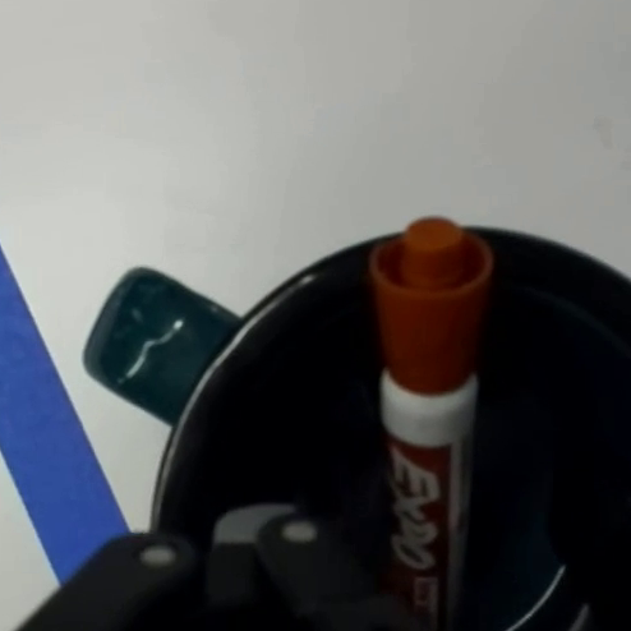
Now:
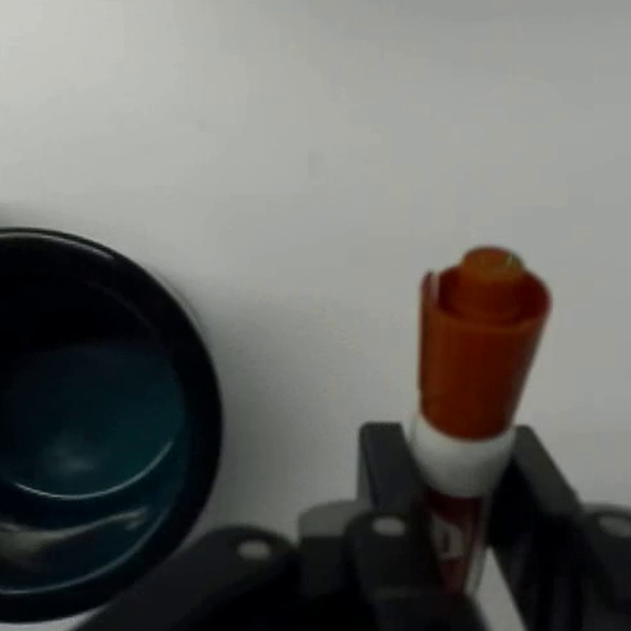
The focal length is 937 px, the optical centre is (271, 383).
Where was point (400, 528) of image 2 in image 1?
on the gripper
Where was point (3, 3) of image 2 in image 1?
[183, 92]
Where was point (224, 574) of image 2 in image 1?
on the gripper
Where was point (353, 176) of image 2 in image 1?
out of view
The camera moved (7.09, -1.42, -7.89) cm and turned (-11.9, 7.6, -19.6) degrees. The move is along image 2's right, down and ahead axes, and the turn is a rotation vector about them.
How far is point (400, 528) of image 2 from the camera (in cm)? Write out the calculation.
Match in image 1: it moves with the camera, so can't triangulate
Depth ≈ 12.7 cm
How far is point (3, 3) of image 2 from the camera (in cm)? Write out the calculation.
Match in image 1: (183, 92)
Lens distortion: small
Corrected for the turn = (183, 92) rotated by (11.9, -7.6, 19.6) degrees = (194, -180)
Shift in x = 194 − 3 = 191 px
Pixels from centre = 194 − 271 = -77 px
Depth = (focal length × move right − pixels from centre × move ahead) ÷ shift = (937 × 7.09 − (-77) × (-7.89)) ÷ 191 = (6643.33 − 607.53) ÷ 191 = 6035.8 ÷ 191 = 31.6 cm
